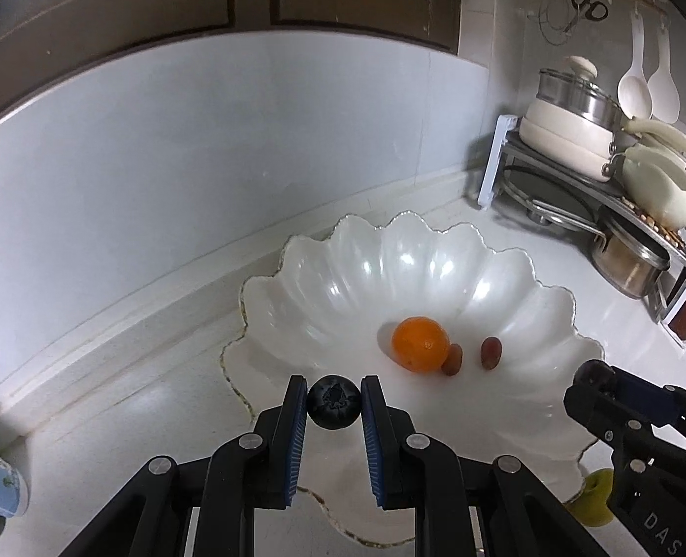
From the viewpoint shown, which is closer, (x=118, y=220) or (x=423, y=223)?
(x=118, y=220)

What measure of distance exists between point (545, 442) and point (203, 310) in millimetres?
312

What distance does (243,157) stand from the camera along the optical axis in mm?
229

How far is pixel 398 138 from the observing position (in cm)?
34.2

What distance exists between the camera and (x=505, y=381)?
0.22 meters

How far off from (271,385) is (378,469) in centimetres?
13.3

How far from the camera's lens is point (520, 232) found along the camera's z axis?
17.08 inches

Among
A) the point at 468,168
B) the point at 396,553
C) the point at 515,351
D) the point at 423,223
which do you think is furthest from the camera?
the point at 468,168

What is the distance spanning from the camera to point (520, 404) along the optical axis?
0.663 feet

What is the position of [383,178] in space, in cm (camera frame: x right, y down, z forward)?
(5.2, -12.7, 36.6)

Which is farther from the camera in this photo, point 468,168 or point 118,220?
point 468,168

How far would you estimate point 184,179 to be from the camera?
0.670 feet

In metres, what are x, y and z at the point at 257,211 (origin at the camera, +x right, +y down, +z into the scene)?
(-0.079, -0.063, 0.271)

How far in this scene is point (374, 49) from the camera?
0.24 m

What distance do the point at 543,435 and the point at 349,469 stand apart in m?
0.15

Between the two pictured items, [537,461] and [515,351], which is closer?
[537,461]

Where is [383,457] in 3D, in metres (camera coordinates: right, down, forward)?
(0.011, 0.045, 0.067)

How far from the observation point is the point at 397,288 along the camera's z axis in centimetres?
29.0

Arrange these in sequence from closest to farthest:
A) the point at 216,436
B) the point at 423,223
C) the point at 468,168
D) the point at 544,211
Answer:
the point at 216,436 → the point at 423,223 → the point at 544,211 → the point at 468,168

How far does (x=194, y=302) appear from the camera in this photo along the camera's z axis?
0.832 feet

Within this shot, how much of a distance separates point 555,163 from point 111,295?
0.55m

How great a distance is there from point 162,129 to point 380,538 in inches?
10.87

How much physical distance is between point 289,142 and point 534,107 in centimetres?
38.6
